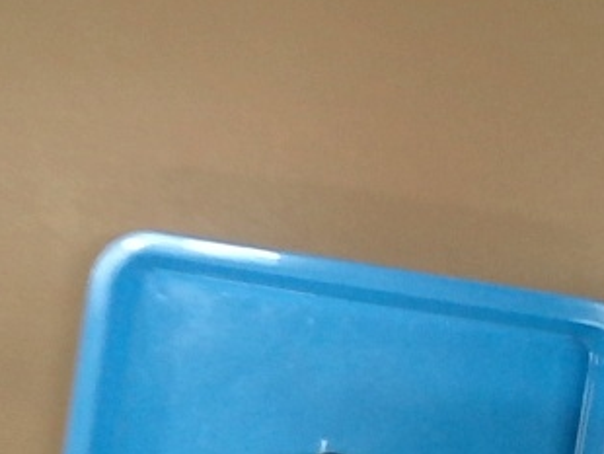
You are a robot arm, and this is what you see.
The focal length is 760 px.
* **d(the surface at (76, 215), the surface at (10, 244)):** 4.8cm
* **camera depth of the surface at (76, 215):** 48.4cm
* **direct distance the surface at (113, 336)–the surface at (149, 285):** 3.9cm
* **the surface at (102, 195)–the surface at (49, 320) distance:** 8.7cm
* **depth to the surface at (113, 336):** 46.2cm
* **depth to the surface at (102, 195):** 48.3cm
